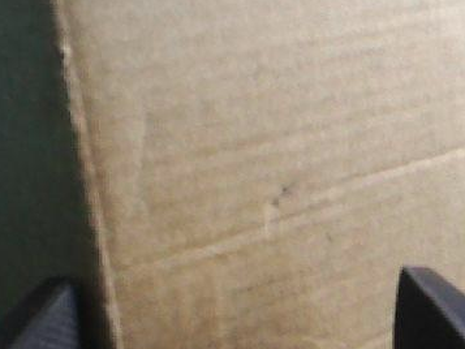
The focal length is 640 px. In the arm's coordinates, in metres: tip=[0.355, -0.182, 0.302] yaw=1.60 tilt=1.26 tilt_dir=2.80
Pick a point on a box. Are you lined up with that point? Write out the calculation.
Box: at (209, 74)
Going straight down, the gripper lands at: (223, 326)
Error right in the picture ≈ -0.026 m
Error up in the picture ≈ 0.033 m
Picture right, in the arm's axes = (cos(yaw), sin(yaw)) = (cos(1.60), sin(1.60)) = (-0.029, 1.000)
Picture up, in the arm's axes = (-sin(yaw), cos(yaw)) = (-1.000, -0.029)
Move = error right * picture right + error up * picture up = -0.026 * (-0.029, 1.000) + 0.033 * (-1.000, -0.029) = (-0.032, -0.027) m
Target = tip + move = (0.355, -0.182) + (-0.032, -0.027) = (0.323, -0.209) m
Length of the move = sqrt((-0.032)^2 + (-0.027)^2) = 0.042 m
Lined up (within 0.02 m)? 0.042 >= 0.02, so no
